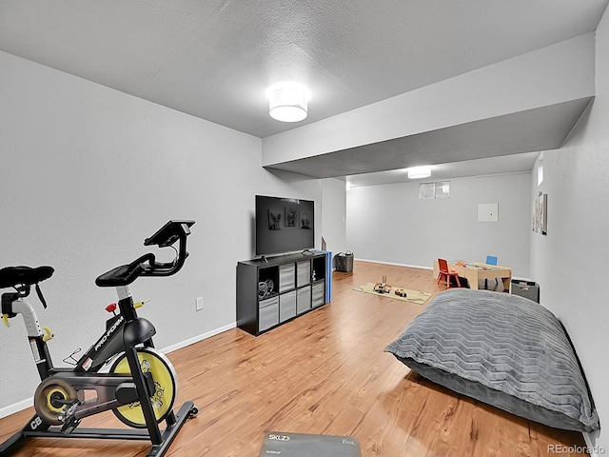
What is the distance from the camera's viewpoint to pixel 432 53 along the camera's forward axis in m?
1.67

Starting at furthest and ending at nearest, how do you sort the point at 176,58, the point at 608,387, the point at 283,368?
the point at 283,368
the point at 176,58
the point at 608,387

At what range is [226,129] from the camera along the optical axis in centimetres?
305

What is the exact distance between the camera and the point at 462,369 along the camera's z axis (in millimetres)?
1879

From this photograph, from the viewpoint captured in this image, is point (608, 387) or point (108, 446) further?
point (108, 446)

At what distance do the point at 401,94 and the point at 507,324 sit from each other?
78.3 inches

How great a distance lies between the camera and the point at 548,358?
1680mm

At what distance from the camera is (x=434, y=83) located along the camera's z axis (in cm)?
202

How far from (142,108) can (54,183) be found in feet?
3.10

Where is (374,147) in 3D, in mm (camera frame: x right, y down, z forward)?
(656, -764, 2488)

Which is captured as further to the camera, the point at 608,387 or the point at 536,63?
the point at 536,63

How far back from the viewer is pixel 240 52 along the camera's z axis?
1.69 metres

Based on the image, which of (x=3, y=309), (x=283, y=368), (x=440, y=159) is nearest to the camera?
(x=3, y=309)

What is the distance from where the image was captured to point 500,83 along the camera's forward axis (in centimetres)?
175

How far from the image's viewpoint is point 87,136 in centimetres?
207

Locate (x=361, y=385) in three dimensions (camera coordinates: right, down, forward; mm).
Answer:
(453, 1254, 2123)

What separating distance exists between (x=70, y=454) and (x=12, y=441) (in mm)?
349

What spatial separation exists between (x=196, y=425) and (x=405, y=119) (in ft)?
8.81

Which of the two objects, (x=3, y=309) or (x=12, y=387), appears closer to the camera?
(x=3, y=309)

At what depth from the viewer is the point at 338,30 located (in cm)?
147

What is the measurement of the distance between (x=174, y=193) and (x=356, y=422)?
8.01ft

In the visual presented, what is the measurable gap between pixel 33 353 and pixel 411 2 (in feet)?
9.03

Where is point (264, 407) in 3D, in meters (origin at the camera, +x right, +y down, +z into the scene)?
(-0.29, 1.26, 1.87)
